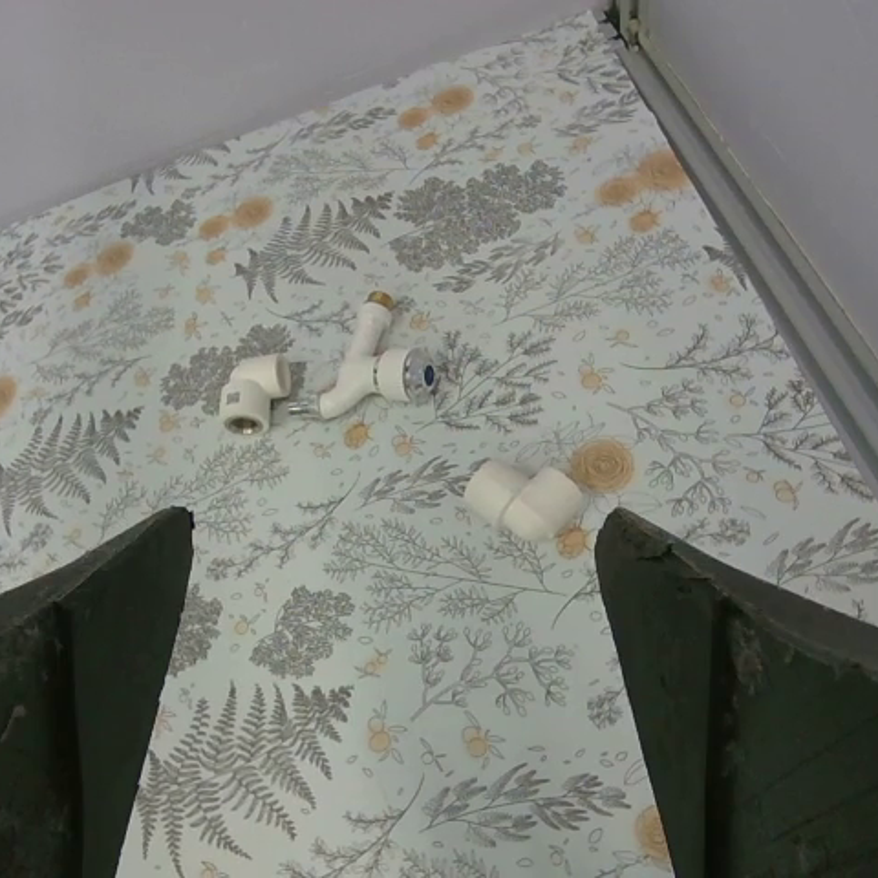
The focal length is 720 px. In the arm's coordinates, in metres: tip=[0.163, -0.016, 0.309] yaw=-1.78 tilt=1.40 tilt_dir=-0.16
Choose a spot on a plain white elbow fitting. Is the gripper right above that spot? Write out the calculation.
Plain white elbow fitting: pixel (536, 507)
Spot straight below the gripper: (540, 723)
Offset right in the image ≈ 0.013 m
Offset up in the image ≈ 0.116 m
Image right, in the arm's axes = (cos(yaw), sin(yaw)) = (cos(-1.78), sin(-1.78)) = (-0.208, -0.978)
Image up, in the arm's axes = (-sin(yaw), cos(yaw)) = (0.978, -0.208)
Move = offset right * image right + offset up * image up = 0.013 * (-0.208, -0.978) + 0.116 * (0.978, -0.208) = (0.111, -0.037) m
Target = tip + move = (0.163, -0.016) + (0.111, -0.037) = (0.274, -0.053) m
Distance to move = sqrt(0.111^2 + (-0.037)^2) = 0.117 m
Lined up (within 0.02 m)? 0.117 >= 0.02, so no
